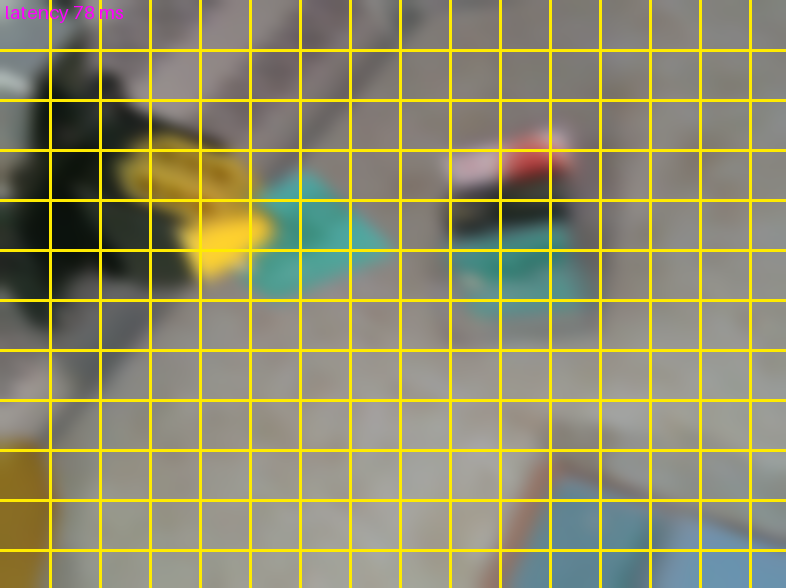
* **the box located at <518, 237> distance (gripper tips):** 38 cm
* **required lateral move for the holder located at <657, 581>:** right
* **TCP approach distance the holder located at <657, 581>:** 15 cm
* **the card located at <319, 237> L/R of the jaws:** left
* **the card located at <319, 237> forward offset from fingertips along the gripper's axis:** 21 cm
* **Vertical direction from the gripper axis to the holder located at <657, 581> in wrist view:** down
